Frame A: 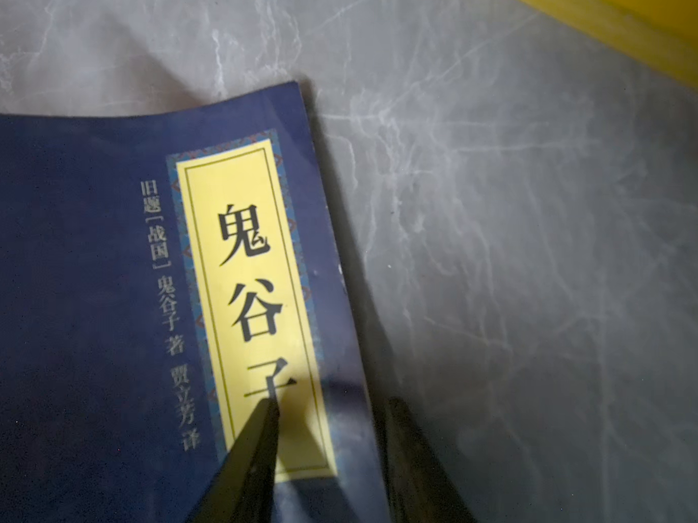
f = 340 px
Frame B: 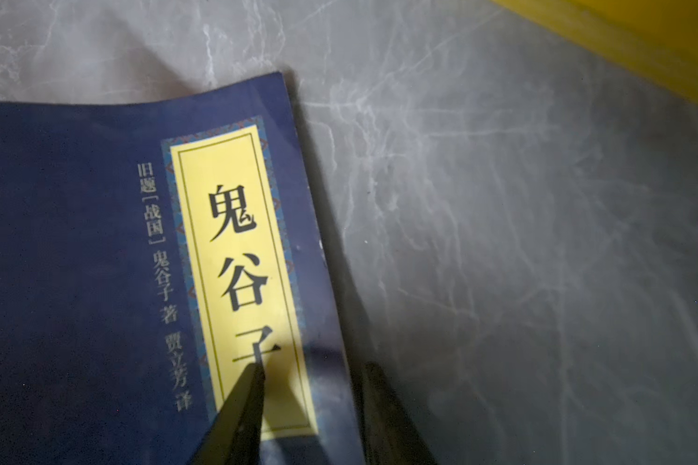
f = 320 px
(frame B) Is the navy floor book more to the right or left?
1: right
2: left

2

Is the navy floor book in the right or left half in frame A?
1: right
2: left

2

